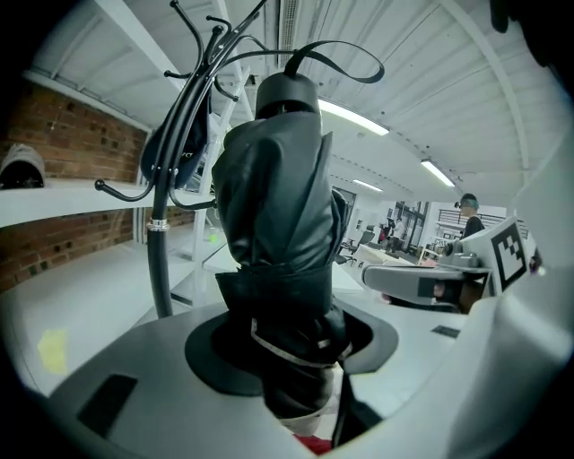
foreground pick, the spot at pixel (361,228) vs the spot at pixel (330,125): the spot at pixel (330,125)
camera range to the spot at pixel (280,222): 7.6 centimeters
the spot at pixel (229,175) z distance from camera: 7.6 centimeters
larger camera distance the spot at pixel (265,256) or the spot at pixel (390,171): the spot at pixel (390,171)
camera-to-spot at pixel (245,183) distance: 7.5 centimeters
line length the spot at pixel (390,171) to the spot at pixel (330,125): 239.4 centimeters
